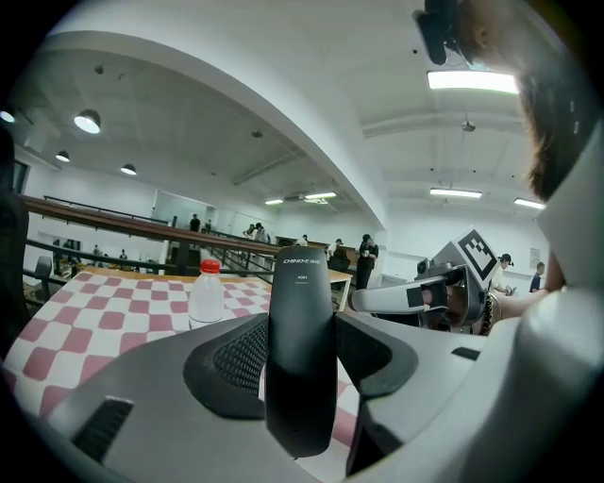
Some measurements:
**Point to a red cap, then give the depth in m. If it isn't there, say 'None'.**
(209, 267), 0.21 m

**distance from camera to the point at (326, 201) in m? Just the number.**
4.75

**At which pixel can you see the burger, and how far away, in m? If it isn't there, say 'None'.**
None

